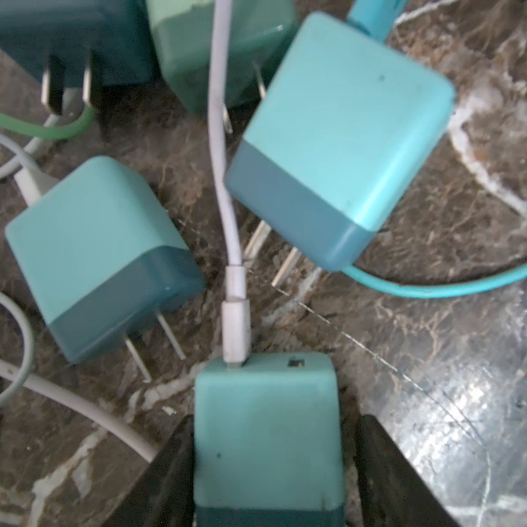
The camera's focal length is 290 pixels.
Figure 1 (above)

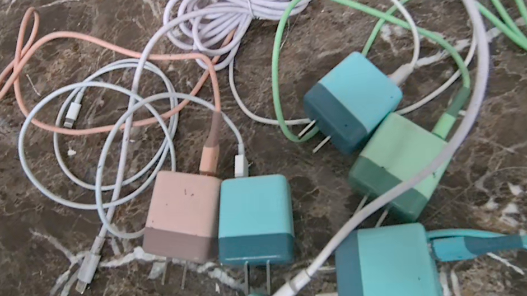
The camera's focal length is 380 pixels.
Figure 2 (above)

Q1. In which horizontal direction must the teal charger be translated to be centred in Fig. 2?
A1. left

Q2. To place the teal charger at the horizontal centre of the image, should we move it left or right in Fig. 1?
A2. left

